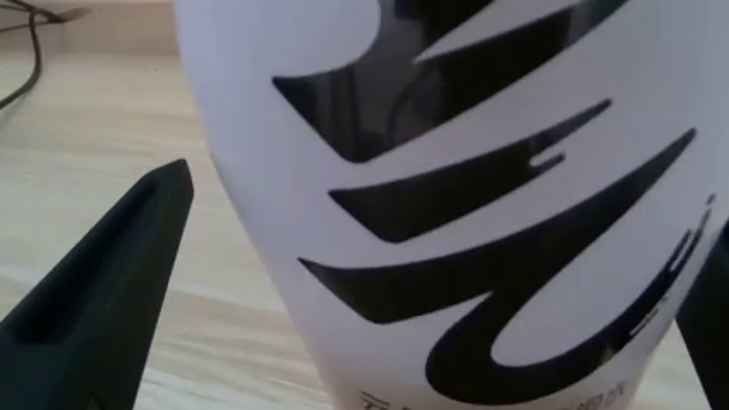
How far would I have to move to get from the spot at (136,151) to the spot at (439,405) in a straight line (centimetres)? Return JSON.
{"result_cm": 32.1}
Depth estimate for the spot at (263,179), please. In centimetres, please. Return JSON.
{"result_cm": 6.3}
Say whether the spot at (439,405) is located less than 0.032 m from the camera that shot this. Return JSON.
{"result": false}
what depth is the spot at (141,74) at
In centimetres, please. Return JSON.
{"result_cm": 45.7}
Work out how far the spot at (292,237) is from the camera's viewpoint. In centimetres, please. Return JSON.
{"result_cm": 6.6}
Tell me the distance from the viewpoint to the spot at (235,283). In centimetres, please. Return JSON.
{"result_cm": 24.1}
